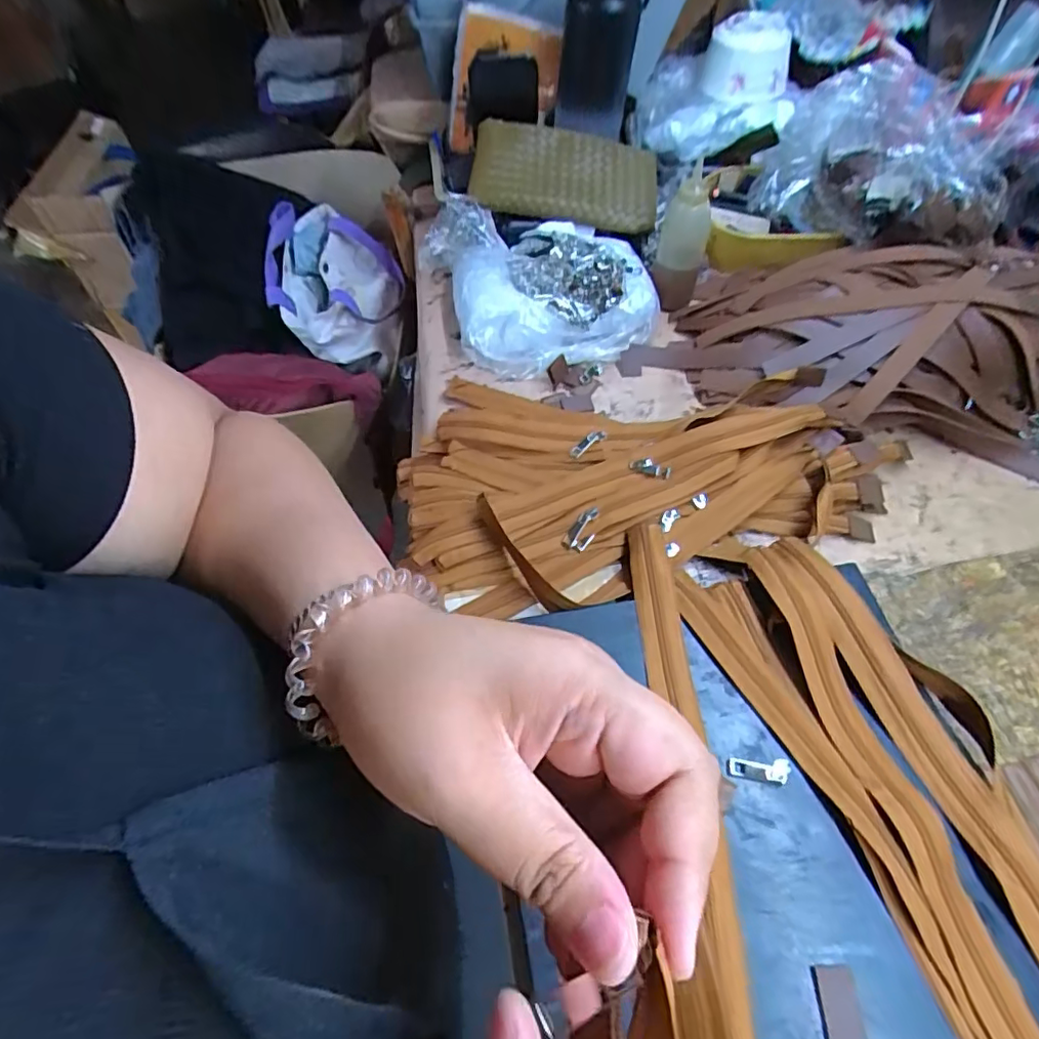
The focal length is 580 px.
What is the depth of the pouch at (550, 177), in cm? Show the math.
Opposite edges: (473, 159), (657, 194)
Actual size ~ 21.1 cm
Apparent size = sqrt((657 - 473)**2 + (194 - 159)**2) = 187 px
Depth = focal length * actual size / apparent size = 580 * 21.1 / 187 = 65.4 cm
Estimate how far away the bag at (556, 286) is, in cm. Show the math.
Opposite edges: (430, 262), (643, 264)
Actual size ~ 22.7 cm
Apparent size = sqrt((643 - 430)**2 + (264 - 262)**2) = 213 px
Depth = focal length * actual size / apparent size = 580 * 22.7 / 213 = 61.8 cm
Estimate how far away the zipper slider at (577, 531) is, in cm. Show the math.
Opposite edges: (598, 509), (568, 549)
Actual size ~ 4.2 cm
Apparent size = sqrt((598 - 568)**2 + (549 - 509)**2) = 50 px
Depth = focal length * actual size / apparent size = 580 * 4.2 / 50 = 48.7 cm
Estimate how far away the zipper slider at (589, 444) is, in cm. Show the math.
Opposite edges: (570, 457), (603, 431)
Actual size ~ 3.8 cm
Apparent size = sqrt((603 - 570)**2 + (457 - 431)**2) = 42 px
Depth = focal length * actual size / apparent size = 580 * 3.8 / 42 = 52.5 cm
